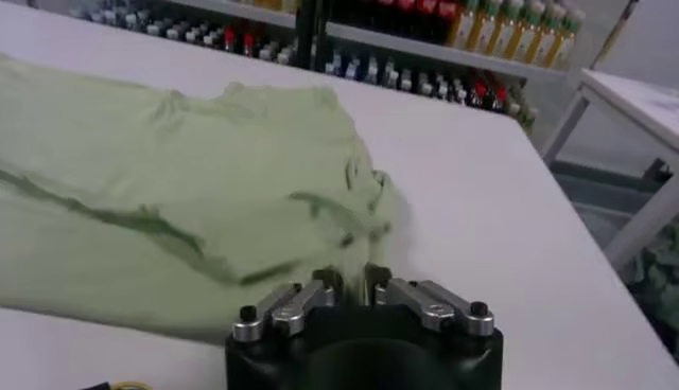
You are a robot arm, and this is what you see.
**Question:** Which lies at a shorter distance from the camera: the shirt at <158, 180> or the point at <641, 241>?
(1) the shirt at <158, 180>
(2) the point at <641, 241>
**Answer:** (1)

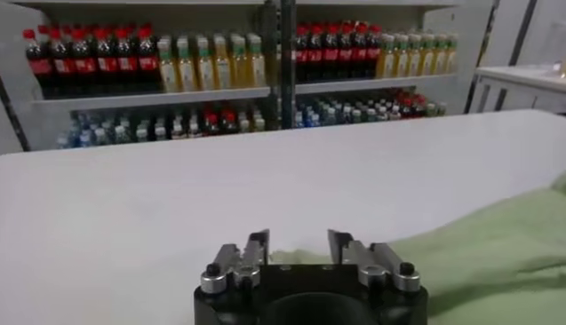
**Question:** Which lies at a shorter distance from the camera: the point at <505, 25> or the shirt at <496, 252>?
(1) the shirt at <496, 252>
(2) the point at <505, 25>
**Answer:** (1)

